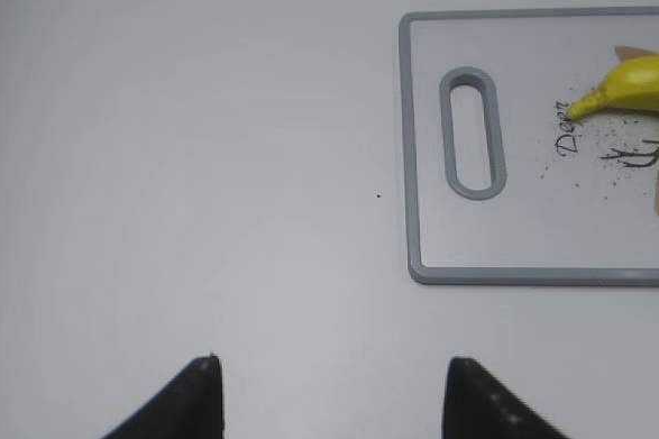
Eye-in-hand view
The Euclidean distance from the gripper fingertips to the cutting board at (573, 219) is 29 cm.
The banana at (642, 83) appears at a camera distance of 37 cm.
The banana at (642, 83) is positioned to the gripper's right.
In the wrist camera image, the vertical offset of the banana at (642, 83) from the gripper's pointing line is 5 cm up.
